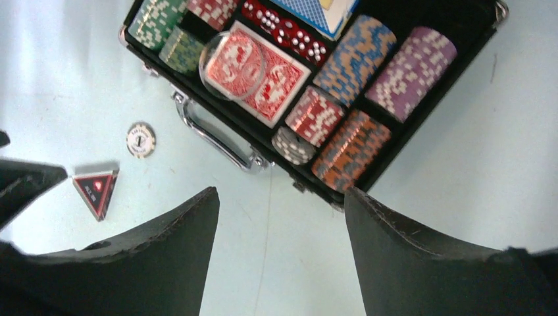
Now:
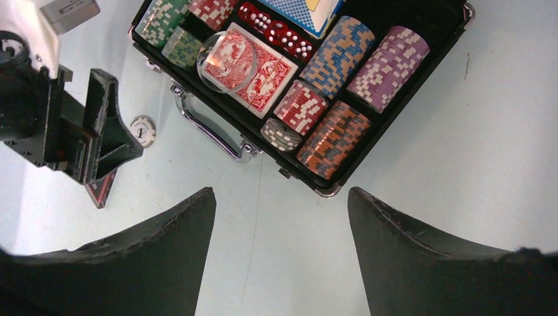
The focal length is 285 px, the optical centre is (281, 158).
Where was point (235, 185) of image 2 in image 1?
[244, 197]
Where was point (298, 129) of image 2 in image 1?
[313, 141]
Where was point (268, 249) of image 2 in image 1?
[280, 262]
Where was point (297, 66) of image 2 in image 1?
[309, 71]
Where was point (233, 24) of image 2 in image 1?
[237, 23]
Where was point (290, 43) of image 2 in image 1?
[301, 45]
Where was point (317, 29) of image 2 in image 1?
[331, 30]
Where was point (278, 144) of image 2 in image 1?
[291, 158]
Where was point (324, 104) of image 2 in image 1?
[341, 113]
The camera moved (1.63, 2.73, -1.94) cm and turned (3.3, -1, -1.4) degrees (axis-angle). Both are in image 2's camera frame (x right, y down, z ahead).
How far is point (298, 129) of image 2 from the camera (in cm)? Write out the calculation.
In image 1: (313, 141)
Lens distortion: small
Corrected for the turn = (313, 141) rotated by (-3.3, 1, 1.4) degrees = (318, 158)
Shift in y = 158 − 129 = 29 px
Pixels from centre = 158 − 158 = 0 px
Depth = (focal length × move down − pixels from centre × move ahead) ÷ shift = (285 × 2.73 − 0 × (-1.94)) ÷ 29 = (778.05 − 0) ÷ 29 = 778.05 ÷ 29 = 26.8 cm
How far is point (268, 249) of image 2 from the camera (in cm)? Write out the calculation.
In image 1: (280, 262)
Lens distortion: small
Corrected for the turn = (280, 262) rotated by (-3.3, 1, 1.4) degrees = (282, 281)
Shift in y = 281 − 249 = 32 px
Pixels from centre = 281 − 158 = 123 px
Depth = (focal length × move down − pixels from centre × move ahead) ÷ shift = (285 × 2.73 − 123 × (-1.94)) ÷ 32 = (778.05 − (-238.62)) ÷ 32 = 1016.67 ÷ 32 = 31.8 cm
